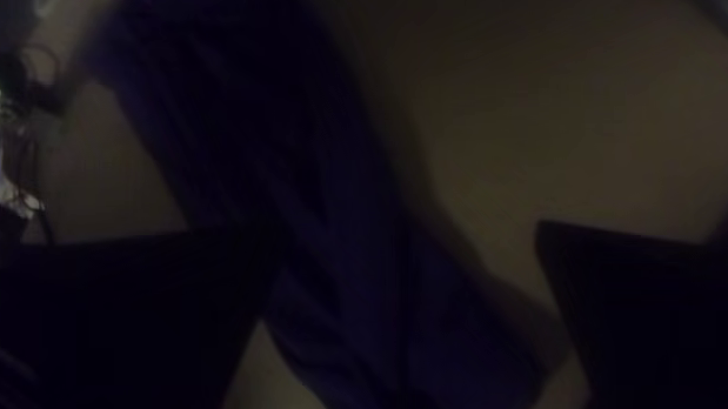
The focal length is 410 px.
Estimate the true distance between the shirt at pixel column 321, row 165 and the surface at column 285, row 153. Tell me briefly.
3.8 cm
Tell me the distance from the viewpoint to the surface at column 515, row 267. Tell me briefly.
Its depth is about 30.2 cm.
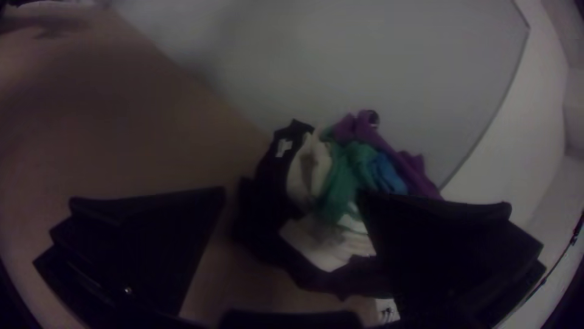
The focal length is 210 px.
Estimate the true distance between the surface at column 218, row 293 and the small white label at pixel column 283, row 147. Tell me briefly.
22.2 cm
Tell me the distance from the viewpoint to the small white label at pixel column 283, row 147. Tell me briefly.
Its depth is about 31.7 cm.
